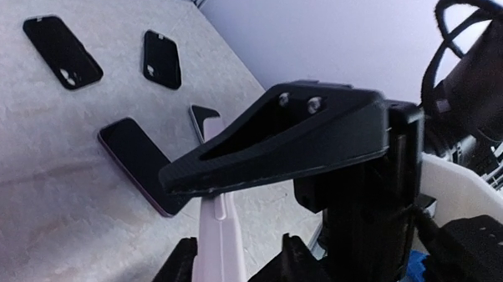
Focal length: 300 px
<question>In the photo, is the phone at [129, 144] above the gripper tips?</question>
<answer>Yes.</answer>
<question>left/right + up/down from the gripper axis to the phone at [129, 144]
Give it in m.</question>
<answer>It's 0.144 metres left and 0.128 metres down in the gripper's frame.</answer>
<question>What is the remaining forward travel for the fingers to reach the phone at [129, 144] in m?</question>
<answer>That'd be 0.251 metres.</answer>
